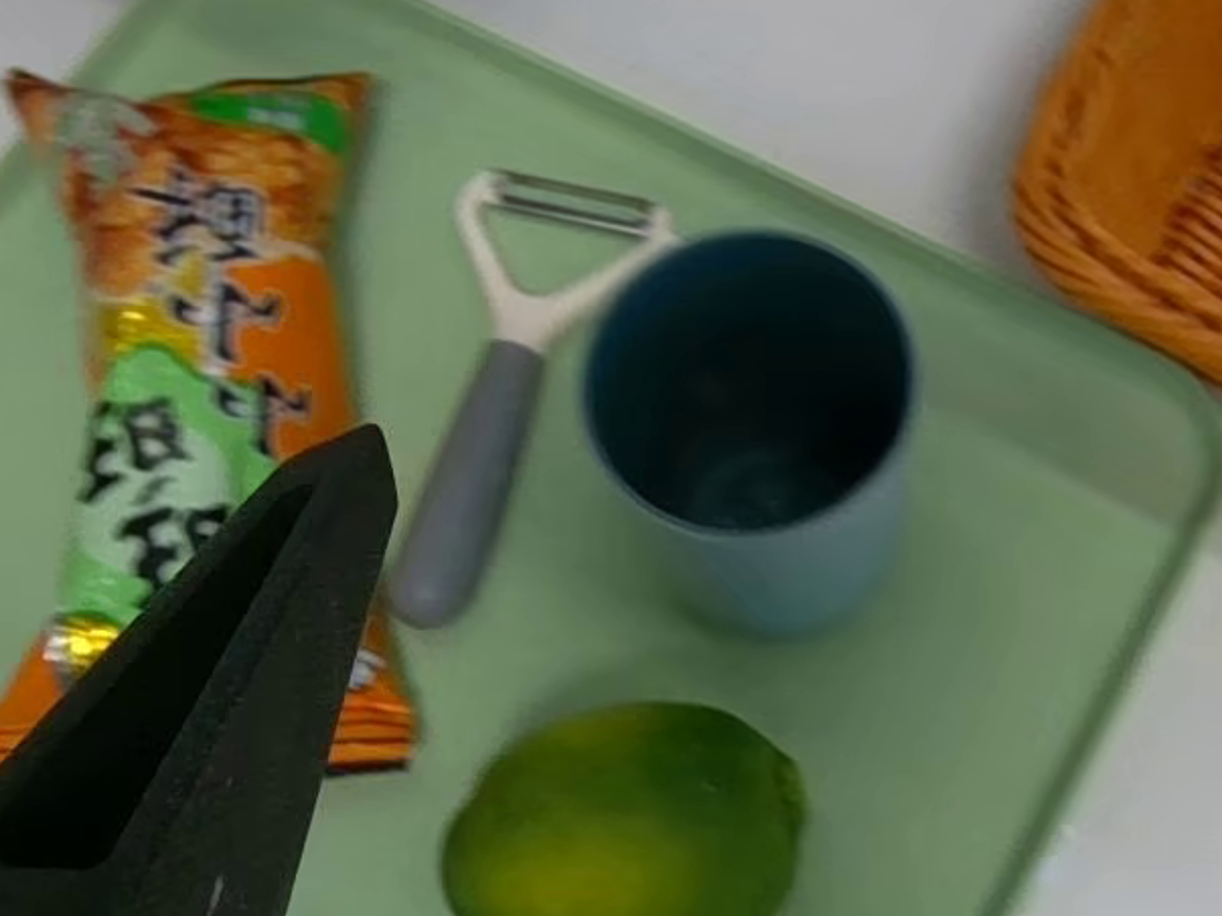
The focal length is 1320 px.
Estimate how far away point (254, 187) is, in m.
0.35
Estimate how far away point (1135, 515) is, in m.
0.37
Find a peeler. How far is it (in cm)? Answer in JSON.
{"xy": [454, 523], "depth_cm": 36.0}
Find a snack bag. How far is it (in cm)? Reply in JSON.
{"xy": [203, 169], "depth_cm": 35.1}
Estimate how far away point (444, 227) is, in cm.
41.2
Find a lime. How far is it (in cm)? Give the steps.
Position in the image: (627, 827)
Edges: (444, 843), (797, 843)
Size in the image = 797 - 444 = 353 px
Actual size: about 8.2 cm
Depth = focal length * actual size / size in the image = 1320 * 8.2 / 353 = 30.7 cm
